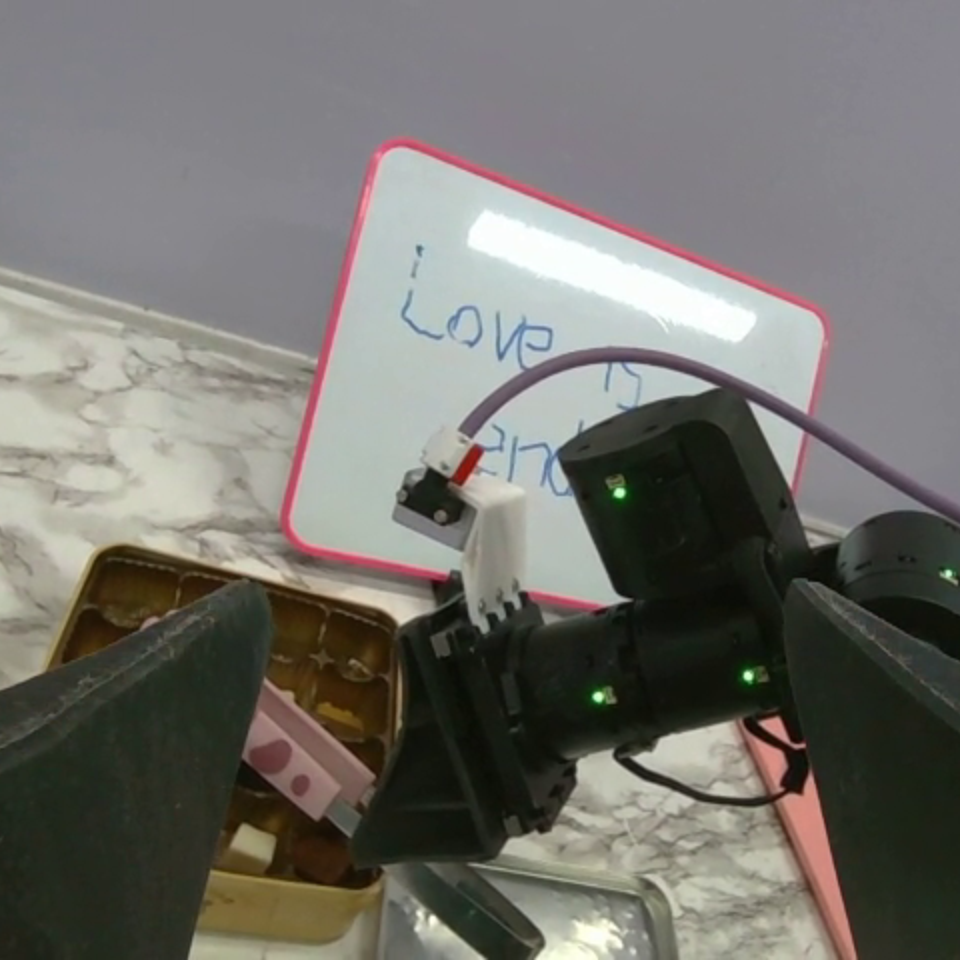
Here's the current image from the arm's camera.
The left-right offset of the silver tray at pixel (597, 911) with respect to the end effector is 2.6 centimetres right.
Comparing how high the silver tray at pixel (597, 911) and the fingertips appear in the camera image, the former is lower.
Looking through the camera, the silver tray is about 52.3 centimetres away.
